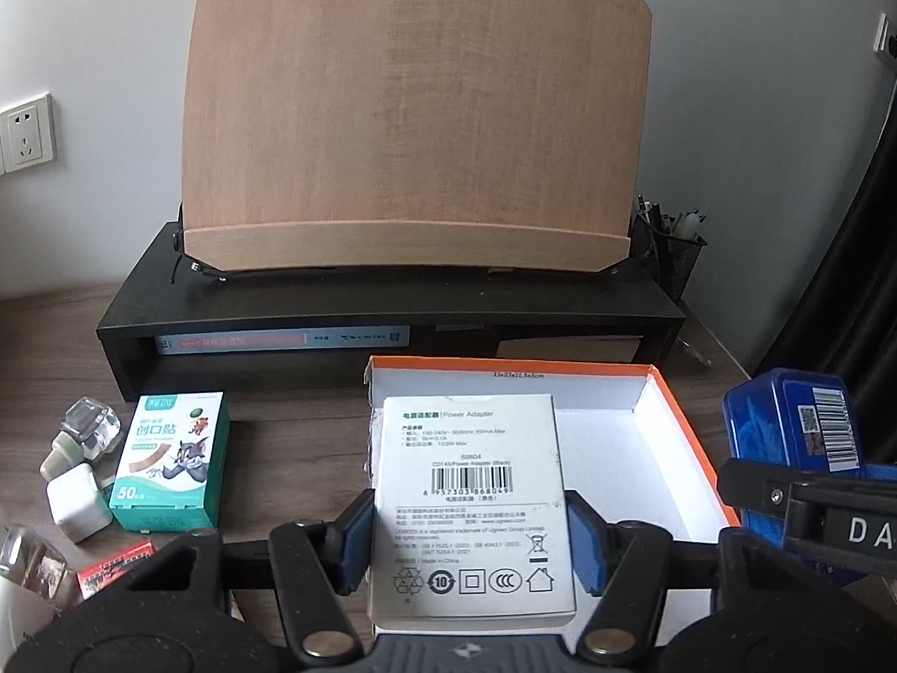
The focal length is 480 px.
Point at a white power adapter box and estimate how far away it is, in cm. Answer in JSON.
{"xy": [471, 505], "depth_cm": 13.6}
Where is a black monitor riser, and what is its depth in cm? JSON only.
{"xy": [383, 312], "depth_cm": 33.7}
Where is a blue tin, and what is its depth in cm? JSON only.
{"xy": [794, 441], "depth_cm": 14.5}
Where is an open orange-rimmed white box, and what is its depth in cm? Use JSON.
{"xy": [669, 415], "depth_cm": 35.4}
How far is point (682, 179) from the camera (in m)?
0.545
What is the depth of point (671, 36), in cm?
40.6
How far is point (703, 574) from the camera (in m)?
0.090
